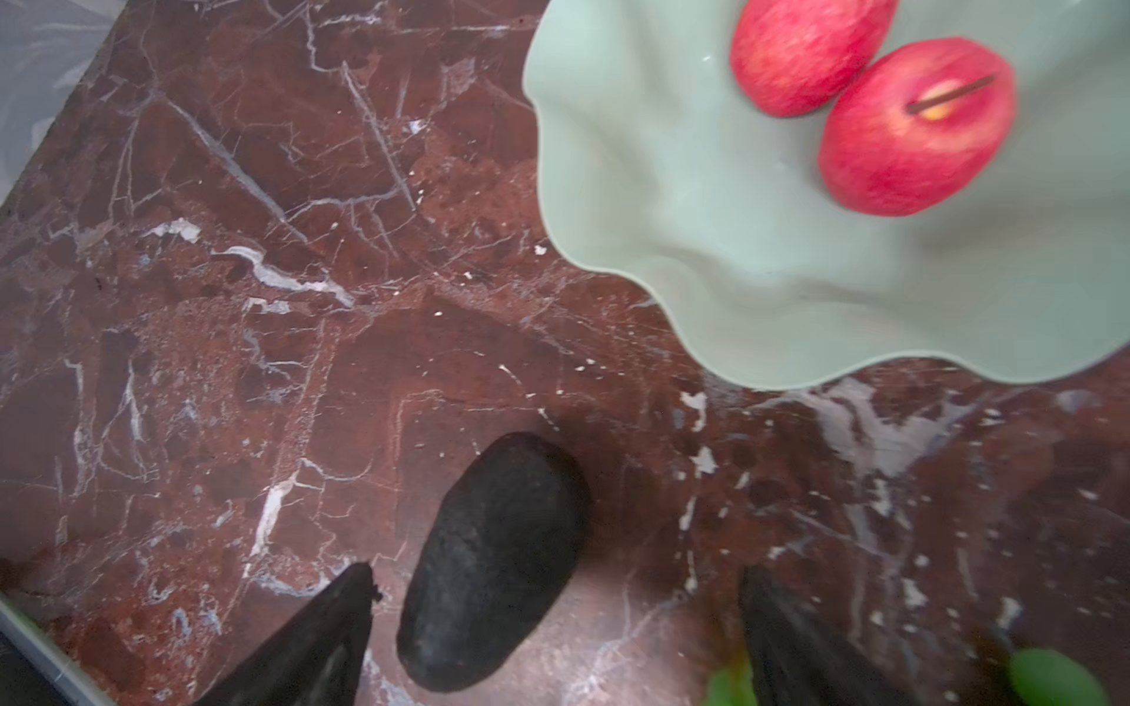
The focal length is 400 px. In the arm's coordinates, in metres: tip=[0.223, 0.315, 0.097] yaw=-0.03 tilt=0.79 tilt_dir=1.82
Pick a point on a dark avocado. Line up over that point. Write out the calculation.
Dark avocado: at (508, 533)
Where the gripper would land: (585, 546)
Gap right in the image ~ -0.023 m
Gap up in the image ~ 0.005 m
Image right, in the arm's axes = (cos(yaw), sin(yaw)) = (cos(-0.03), sin(-0.03)) = (1.000, -0.030)
Image up, in the arm's axes = (-sin(yaw), cos(yaw)) = (0.030, 1.000)
Move = gap right * image right + gap up * image up = -0.023 * (1.000, -0.030) + 0.005 * (0.030, 1.000) = (-0.023, 0.006) m
New position = tip + move = (0.223, 0.315) + (-0.023, 0.006) = (0.200, 0.321) m
Distance to move = sqrt((-0.023)**2 + 0.006**2) = 0.024 m
Already lined up (within 0.02 m)? 0.024 >= 0.02, so no
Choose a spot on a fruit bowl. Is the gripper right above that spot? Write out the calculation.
Fruit bowl: at (798, 290)
Where the gripper would land: (585, 546)
Gap right in the image ~ 0.091 m
Gap up in the image ~ 0.095 m
Image right, in the arm's axes = (cos(yaw), sin(yaw)) = (cos(-0.03), sin(-0.03)) = (1.000, -0.030)
Image up, in the arm's axes = (-sin(yaw), cos(yaw)) = (0.030, 1.000)
Move = gap right * image right + gap up * image up = 0.091 * (1.000, -0.030) + 0.095 * (0.030, 1.000) = (0.094, 0.092) m
New position = tip + move = (0.223, 0.315) + (0.094, 0.092) = (0.317, 0.407) m
Distance to move = sqrt(0.094**2 + 0.092**2) = 0.132 m
Lined up (within 0.02 m)? 0.132 >= 0.02, so no
